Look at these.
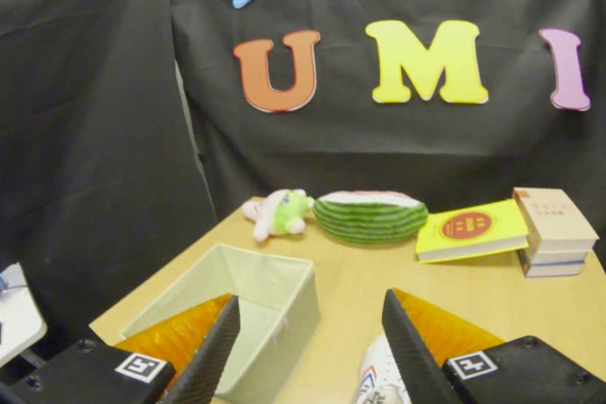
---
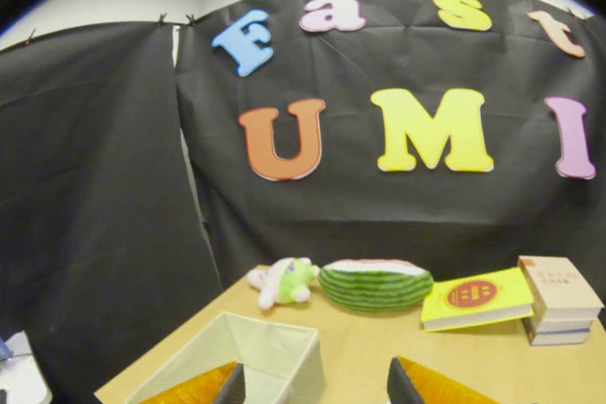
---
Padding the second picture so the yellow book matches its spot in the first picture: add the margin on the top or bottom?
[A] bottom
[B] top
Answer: [A] bottom
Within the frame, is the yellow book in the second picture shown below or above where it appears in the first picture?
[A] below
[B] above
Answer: [A] below
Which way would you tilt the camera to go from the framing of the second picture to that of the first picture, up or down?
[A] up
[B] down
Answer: [B] down
